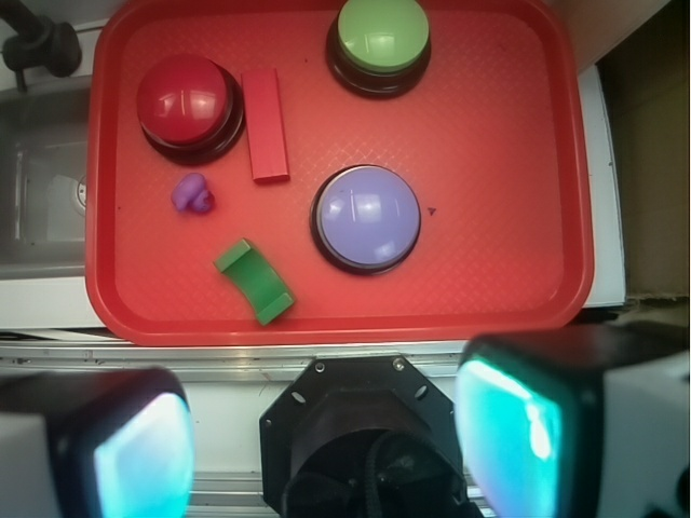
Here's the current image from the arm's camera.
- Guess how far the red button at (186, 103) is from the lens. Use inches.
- around 10.2in
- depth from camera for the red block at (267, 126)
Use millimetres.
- around 284mm
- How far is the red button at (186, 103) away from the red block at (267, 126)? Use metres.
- around 0.063m
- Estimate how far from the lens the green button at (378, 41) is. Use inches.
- around 10.5in
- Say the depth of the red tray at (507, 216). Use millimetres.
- around 297mm
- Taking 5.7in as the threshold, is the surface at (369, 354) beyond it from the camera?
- yes
